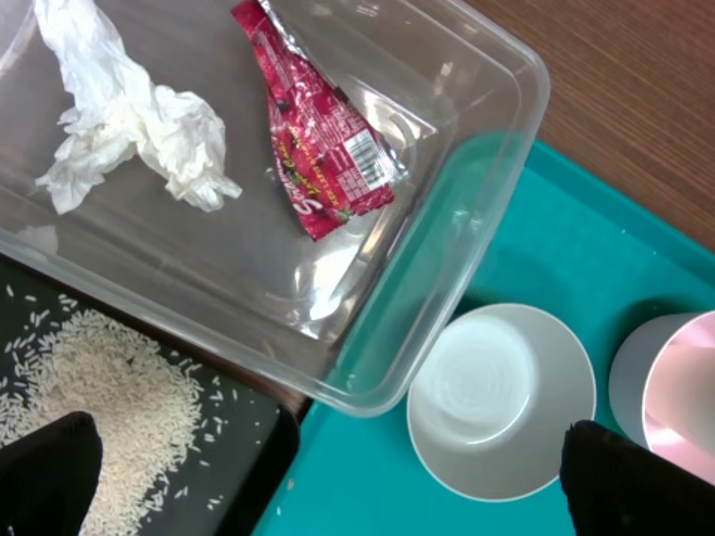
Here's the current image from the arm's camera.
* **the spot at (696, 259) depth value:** 36.0 cm
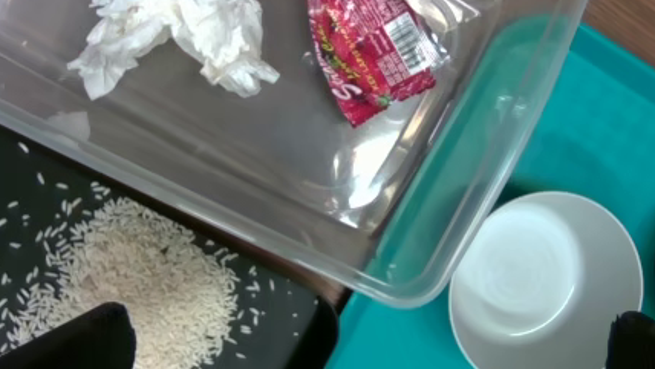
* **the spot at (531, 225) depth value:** 31.8 cm
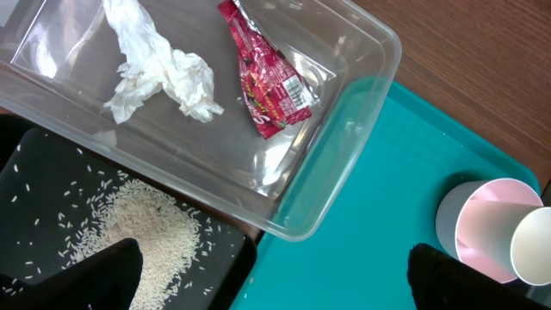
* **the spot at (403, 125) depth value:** 33.5 cm
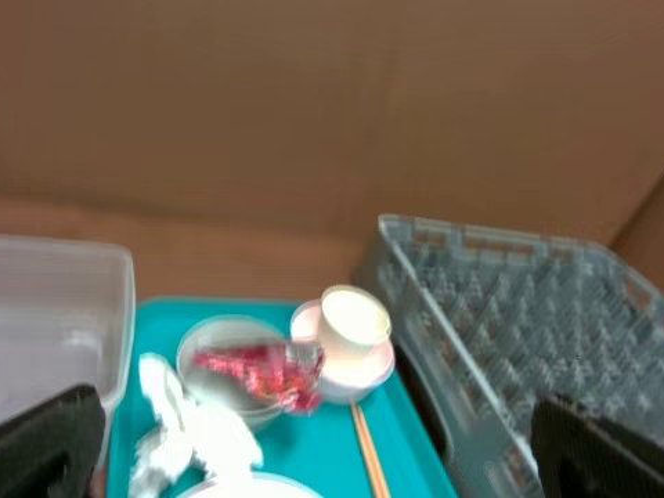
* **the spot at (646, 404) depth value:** 60.6 cm
